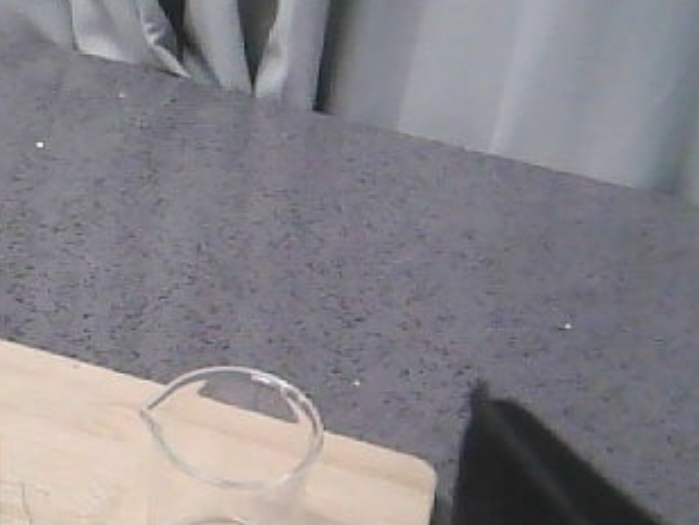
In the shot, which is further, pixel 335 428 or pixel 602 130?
pixel 602 130

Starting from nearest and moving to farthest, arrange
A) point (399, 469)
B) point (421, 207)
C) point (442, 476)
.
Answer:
1. point (399, 469)
2. point (442, 476)
3. point (421, 207)

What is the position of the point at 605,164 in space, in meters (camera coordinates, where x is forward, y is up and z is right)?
(0.675, 0.059, 0.151)

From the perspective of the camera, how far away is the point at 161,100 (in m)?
0.672

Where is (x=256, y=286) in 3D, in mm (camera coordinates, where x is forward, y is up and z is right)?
(515, -11, -43)

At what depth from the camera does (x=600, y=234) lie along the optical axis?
614 millimetres

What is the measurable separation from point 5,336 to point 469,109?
346 millimetres

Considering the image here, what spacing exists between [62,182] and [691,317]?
319 mm

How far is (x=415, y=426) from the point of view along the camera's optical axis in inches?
17.65

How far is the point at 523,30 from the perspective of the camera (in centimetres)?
64.8

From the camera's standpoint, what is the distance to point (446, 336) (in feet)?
1.664

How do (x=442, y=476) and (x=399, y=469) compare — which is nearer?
(x=399, y=469)

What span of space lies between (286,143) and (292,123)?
0.099 feet

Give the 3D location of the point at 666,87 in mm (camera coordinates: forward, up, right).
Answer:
(646, 100, 178)

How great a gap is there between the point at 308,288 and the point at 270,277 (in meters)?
0.019

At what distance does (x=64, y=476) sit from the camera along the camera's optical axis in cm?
36.4

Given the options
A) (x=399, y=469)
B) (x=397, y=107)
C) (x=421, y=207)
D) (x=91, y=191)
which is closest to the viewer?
(x=399, y=469)

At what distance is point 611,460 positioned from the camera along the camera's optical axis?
453 millimetres

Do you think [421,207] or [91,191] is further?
[421,207]

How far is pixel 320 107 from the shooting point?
71.4 centimetres

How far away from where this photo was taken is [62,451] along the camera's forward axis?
1.226 ft

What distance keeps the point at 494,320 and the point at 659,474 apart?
0.106m

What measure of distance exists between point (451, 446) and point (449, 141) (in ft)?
0.989
